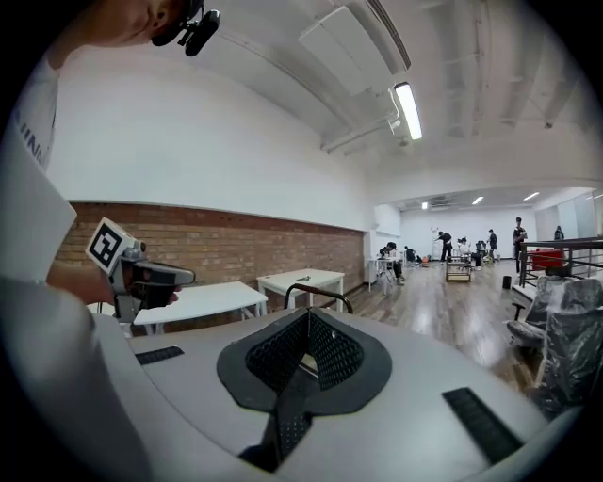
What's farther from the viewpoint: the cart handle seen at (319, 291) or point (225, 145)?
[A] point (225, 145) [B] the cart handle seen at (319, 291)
[A]
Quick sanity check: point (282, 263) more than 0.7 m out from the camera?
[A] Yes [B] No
[A]
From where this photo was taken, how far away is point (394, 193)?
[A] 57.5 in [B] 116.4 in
[B]
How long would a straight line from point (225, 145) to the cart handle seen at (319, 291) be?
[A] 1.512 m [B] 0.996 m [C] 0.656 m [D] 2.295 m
[A]
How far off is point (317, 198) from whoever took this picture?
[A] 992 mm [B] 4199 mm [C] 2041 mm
[C]
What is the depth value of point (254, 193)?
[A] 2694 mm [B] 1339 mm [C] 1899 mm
[B]
